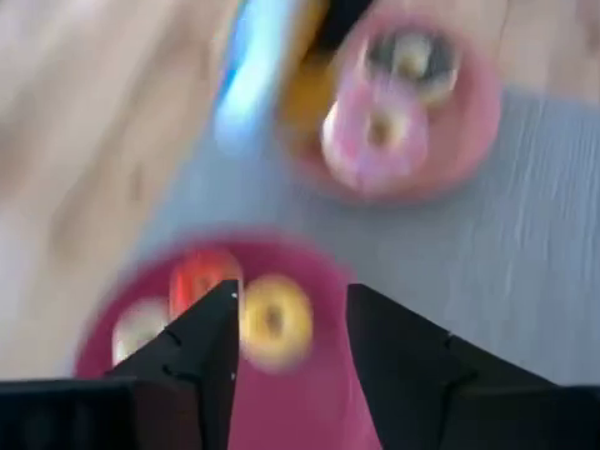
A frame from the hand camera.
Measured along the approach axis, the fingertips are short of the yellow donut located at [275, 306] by 17.2 cm.
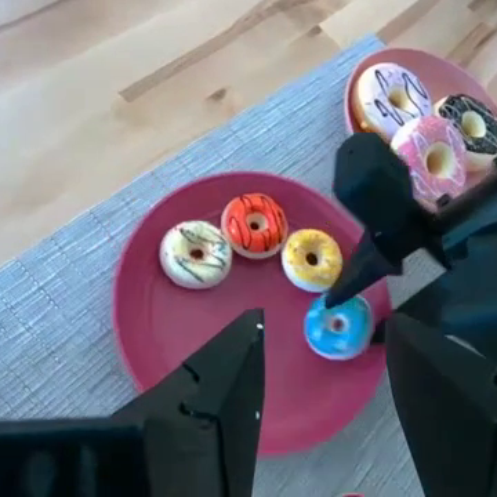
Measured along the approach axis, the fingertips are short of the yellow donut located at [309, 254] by 24.5 cm.
